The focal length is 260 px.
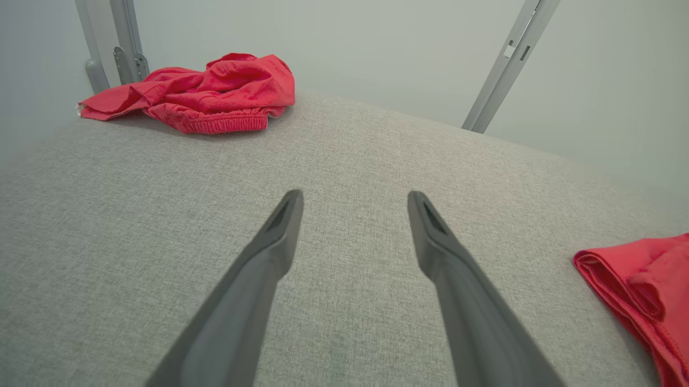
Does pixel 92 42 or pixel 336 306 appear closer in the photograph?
pixel 336 306

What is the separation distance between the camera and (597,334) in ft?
0.628

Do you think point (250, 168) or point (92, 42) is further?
point (92, 42)

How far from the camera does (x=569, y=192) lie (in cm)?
34.3

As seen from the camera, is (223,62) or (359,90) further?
(359,90)

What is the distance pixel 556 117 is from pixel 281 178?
82.2cm

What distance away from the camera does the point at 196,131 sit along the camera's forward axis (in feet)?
0.869

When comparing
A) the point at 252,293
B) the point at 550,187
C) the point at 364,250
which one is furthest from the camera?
the point at 550,187

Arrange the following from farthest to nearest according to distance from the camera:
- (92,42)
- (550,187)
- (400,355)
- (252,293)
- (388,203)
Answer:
(92,42) > (550,187) > (388,203) > (400,355) > (252,293)

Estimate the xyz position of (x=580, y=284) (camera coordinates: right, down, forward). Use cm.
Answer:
(20.8, 8.8, 22.1)

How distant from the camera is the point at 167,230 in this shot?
7.42 inches

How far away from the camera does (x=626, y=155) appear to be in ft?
2.426

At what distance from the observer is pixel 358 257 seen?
0.201m

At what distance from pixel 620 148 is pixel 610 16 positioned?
15.04 inches

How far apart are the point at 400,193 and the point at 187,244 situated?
190 millimetres

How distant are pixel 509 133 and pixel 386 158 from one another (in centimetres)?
64.1

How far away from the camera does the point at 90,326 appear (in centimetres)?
14.1

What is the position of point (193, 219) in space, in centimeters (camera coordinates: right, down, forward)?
(-11.4, 2.6, 19.9)

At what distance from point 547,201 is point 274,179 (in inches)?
12.49

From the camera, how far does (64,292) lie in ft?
0.486

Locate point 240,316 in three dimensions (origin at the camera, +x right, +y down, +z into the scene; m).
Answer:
(-0.025, 0.032, 0.063)

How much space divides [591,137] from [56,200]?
108.7 cm

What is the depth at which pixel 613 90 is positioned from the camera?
0.649 m
